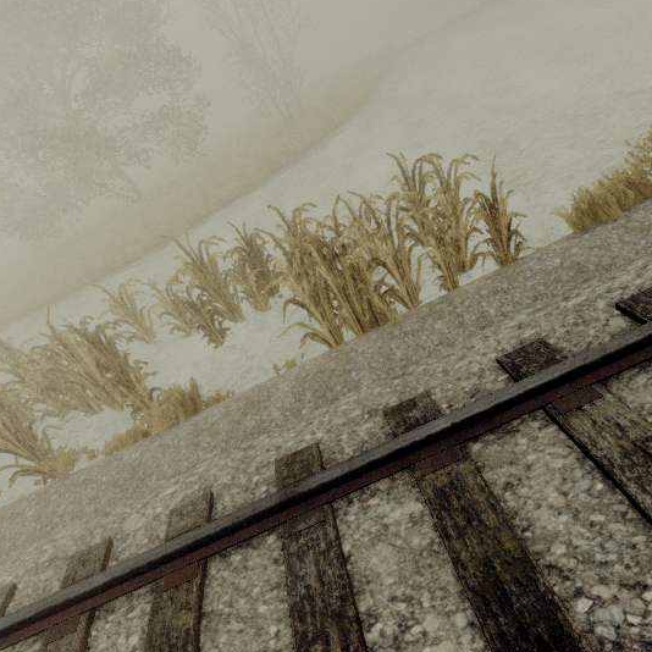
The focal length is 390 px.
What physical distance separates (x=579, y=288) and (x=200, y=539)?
12.3 feet

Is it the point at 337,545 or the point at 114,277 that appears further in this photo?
the point at 114,277

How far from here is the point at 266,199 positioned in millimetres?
13757

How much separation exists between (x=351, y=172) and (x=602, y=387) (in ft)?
36.0

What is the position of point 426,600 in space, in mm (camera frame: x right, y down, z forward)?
(542, 1481, 2133)

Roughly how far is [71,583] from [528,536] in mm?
3434

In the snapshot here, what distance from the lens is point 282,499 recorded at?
2711 mm

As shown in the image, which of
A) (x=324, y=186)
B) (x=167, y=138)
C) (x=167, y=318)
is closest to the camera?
(x=167, y=318)

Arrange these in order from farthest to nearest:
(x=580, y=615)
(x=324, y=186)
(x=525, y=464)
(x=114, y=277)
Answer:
(x=114, y=277)
(x=324, y=186)
(x=525, y=464)
(x=580, y=615)

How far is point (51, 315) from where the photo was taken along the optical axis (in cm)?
1369

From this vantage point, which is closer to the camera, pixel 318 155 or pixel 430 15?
pixel 318 155

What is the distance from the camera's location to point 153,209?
64.8ft

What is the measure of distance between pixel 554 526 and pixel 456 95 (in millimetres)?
15640

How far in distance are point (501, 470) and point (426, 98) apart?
16877mm

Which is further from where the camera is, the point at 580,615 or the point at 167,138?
the point at 167,138

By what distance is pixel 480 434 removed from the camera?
268cm

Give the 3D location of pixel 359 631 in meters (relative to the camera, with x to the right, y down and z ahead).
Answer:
(0.18, 1.63, 2.10)

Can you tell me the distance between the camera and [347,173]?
40.2 ft

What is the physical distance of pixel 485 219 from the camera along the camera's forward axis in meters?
4.46

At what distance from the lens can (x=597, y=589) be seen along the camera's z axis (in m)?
1.89

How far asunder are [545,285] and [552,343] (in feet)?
3.23

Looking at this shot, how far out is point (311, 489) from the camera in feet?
8.84

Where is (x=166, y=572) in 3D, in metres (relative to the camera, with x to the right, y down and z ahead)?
(-1.16, 1.79, 2.83)
